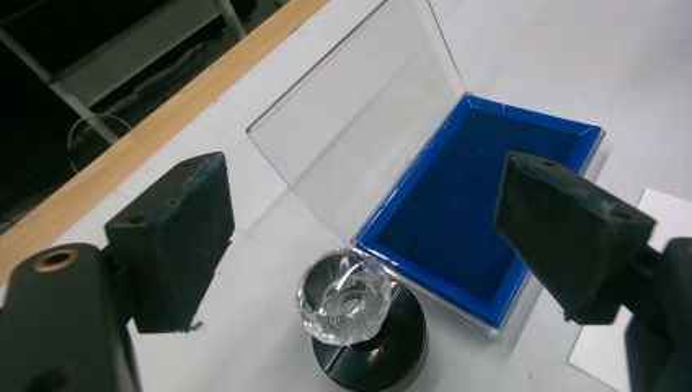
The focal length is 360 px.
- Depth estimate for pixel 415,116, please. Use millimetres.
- 221 mm
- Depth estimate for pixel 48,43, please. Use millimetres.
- 1195 mm
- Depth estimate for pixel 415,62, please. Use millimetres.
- 214 mm
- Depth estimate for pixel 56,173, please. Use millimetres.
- 1417 mm
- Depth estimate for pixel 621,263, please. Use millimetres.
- 70 mm
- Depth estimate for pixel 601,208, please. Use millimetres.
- 72 mm
